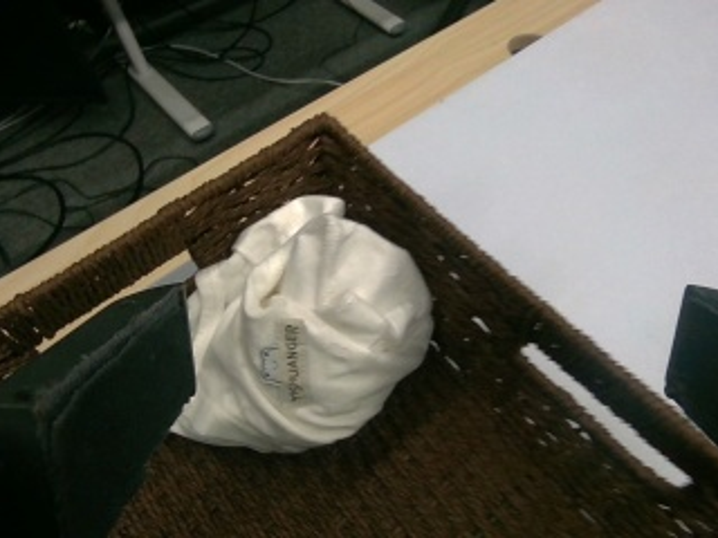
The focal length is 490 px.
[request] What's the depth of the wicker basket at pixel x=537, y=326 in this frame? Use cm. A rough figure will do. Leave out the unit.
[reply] 19
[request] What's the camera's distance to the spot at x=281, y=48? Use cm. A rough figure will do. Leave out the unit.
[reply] 157
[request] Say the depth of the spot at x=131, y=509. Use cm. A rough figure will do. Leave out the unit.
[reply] 26
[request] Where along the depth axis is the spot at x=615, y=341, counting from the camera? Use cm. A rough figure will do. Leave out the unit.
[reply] 30
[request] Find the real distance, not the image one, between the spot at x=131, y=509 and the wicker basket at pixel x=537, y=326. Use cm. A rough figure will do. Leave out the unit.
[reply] 23
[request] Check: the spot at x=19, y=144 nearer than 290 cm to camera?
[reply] Yes
